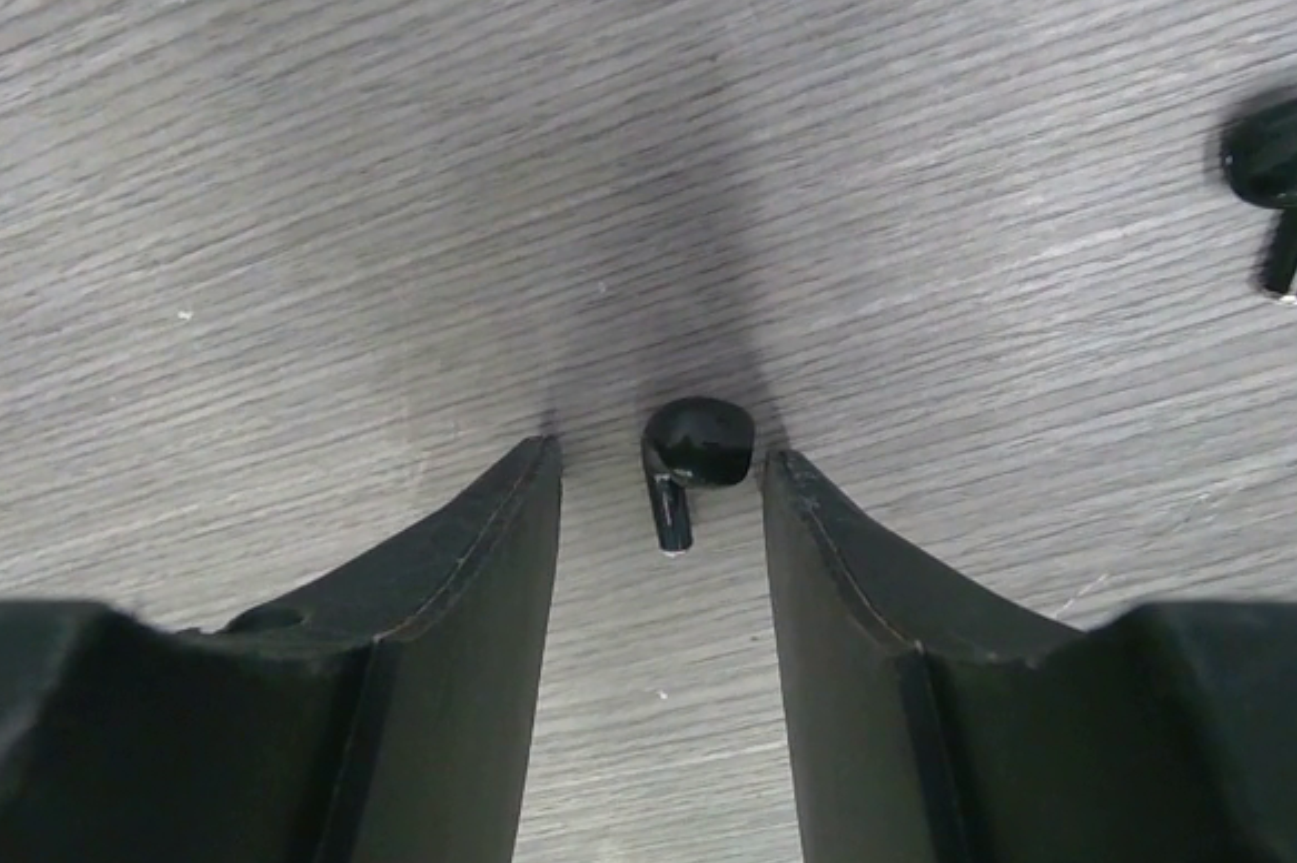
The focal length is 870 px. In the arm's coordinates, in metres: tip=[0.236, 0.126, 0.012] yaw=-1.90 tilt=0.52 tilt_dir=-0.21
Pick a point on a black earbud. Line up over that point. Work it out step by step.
Black earbud: pixel (699, 439)
Where the gripper would land: (658, 475)
Gap right in the image ≈ 0.007 m
Gap up in the image ≈ 0.009 m
Image right, in the arm's axes = (cos(yaw), sin(yaw)) = (cos(-1.90), sin(-1.90)) = (-0.323, -0.946)
Image up, in the arm's axes = (-sin(yaw), cos(yaw)) = (0.946, -0.323)
Move = gap right × image right + gap up × image up = 0.007 × (-0.323, -0.946) + 0.009 × (0.946, -0.323) = (0.006, -0.010) m
Goal = tip + move = (0.236, 0.126) + (0.006, -0.010) = (0.242, 0.116) m
Distance to move = √(0.006² + (-0.010)²) = 0.012 m
Lined up to begin with (within 0.02 m)? 0.012 < 0.02, so yes
